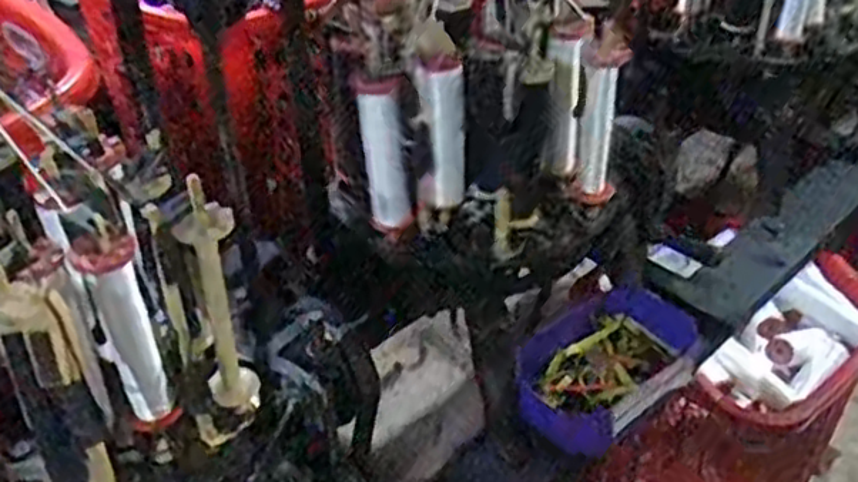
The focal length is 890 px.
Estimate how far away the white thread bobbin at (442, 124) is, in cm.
82.8
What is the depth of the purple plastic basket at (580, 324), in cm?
95.2
